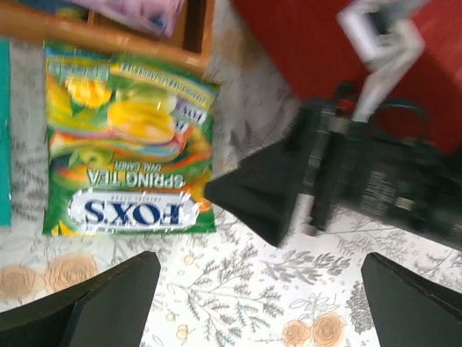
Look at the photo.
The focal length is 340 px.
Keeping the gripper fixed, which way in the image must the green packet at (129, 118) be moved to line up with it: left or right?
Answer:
Right.
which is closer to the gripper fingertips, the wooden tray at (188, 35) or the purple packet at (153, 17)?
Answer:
The purple packet.
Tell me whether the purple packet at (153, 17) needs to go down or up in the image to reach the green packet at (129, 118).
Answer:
Down.
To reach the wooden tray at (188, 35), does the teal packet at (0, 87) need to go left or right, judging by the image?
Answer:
Right.
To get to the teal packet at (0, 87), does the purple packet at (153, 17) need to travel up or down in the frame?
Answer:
Down.
